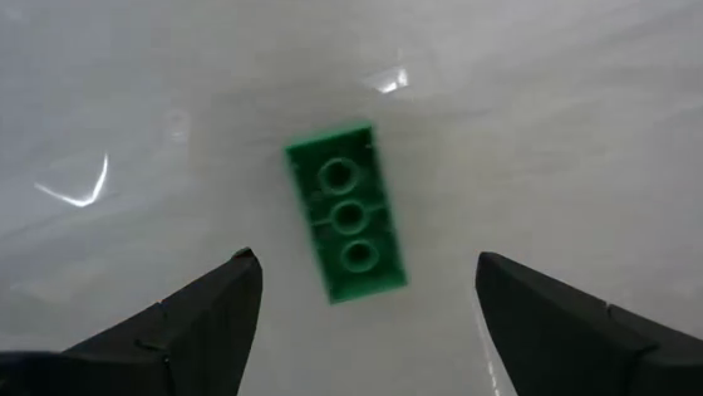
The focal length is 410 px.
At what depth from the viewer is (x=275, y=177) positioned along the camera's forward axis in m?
0.162

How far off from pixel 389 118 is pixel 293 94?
0.126 ft

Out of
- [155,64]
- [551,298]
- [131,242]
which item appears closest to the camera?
[551,298]

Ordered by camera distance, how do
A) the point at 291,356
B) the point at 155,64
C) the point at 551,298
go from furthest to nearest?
the point at 291,356
the point at 155,64
the point at 551,298

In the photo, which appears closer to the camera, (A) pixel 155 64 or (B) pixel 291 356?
(A) pixel 155 64

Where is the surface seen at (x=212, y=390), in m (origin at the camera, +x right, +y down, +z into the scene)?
(-0.026, 0.036, 0.074)

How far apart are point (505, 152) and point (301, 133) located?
83 millimetres

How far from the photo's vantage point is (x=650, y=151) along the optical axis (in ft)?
0.578

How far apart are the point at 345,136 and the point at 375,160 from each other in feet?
0.043

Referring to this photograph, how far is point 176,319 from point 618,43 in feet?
0.592

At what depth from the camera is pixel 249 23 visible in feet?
0.469

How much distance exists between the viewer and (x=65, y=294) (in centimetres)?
16.9

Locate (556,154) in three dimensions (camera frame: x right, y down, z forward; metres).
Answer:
(0.085, -0.018, 0.172)

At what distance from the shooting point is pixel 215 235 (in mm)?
167

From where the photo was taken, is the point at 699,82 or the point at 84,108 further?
the point at 699,82

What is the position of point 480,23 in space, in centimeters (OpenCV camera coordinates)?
(4.7, -6.5, 15.2)

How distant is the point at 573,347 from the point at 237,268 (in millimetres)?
69

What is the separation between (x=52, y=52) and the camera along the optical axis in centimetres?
13.9

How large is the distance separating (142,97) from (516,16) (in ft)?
0.466

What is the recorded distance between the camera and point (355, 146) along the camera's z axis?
0.457ft

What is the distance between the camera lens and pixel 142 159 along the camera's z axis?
0.505 feet

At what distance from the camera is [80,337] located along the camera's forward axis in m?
0.176

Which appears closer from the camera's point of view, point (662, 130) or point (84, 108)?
point (84, 108)
